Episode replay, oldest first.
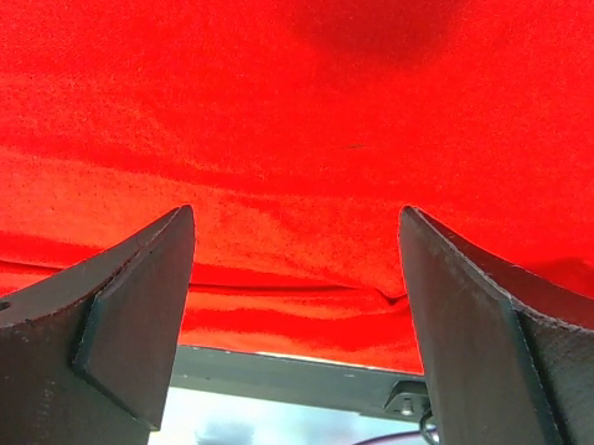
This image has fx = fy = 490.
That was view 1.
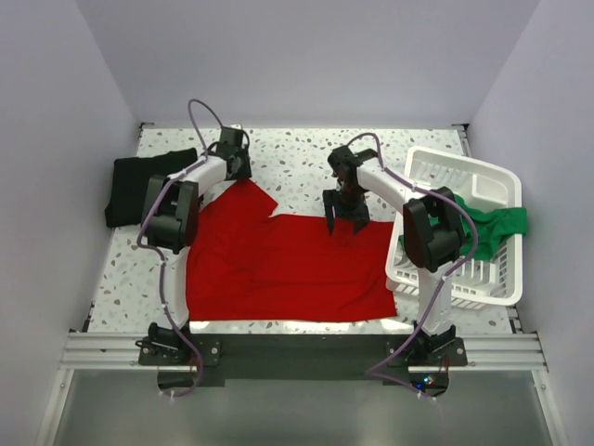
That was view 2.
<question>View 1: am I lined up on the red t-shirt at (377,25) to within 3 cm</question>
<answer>no</answer>
